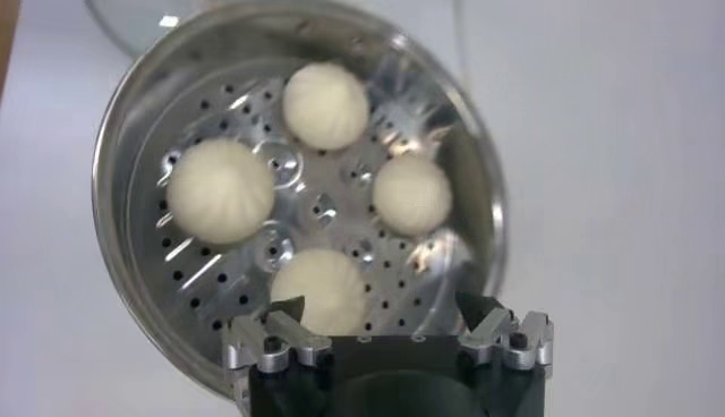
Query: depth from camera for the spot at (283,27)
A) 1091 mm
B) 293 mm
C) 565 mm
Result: B) 293 mm
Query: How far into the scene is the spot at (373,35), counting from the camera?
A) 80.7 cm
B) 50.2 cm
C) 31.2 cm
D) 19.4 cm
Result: C) 31.2 cm
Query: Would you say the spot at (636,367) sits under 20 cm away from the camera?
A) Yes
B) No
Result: B) No
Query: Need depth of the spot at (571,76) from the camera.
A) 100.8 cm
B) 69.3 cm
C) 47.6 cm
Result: C) 47.6 cm
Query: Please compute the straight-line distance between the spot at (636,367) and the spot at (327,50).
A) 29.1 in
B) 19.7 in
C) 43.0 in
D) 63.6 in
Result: B) 19.7 in
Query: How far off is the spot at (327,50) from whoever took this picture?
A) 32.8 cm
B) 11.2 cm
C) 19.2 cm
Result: A) 32.8 cm
